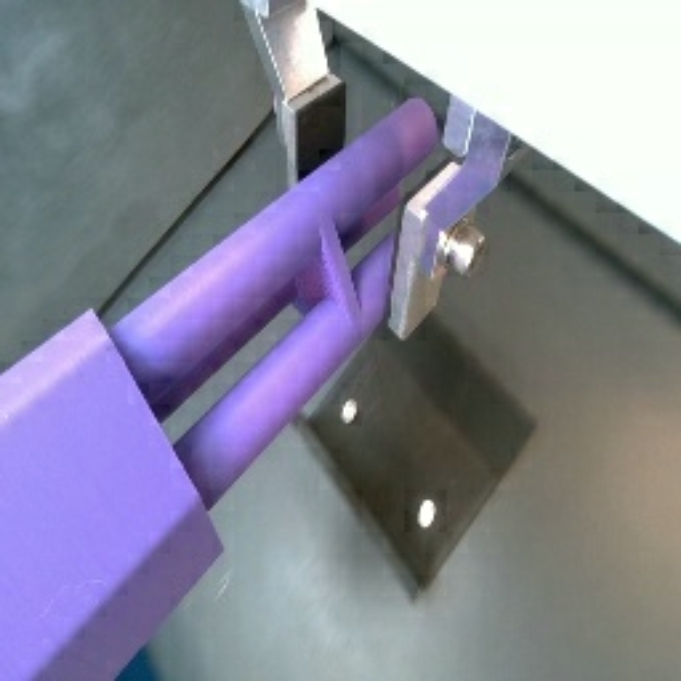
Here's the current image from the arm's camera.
How much farther from the viewer is the spot at (171, 81) than the spot at (309, 498)? In m, please. Format: JSON Answer: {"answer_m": 0.073}
What's the length of the vector from the spot at (434, 110) to the spot at (666, 315)? In m, please. Format: JSON Answer: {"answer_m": 0.214}
Report the point-to-point distance between the spot at (171, 81) and the spot at (262, 514). In m, please. Format: JSON Answer: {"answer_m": 0.300}
Depth reading at the spot at (262, 514)? In m, please. Format: JSON Answer: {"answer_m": 0.311}
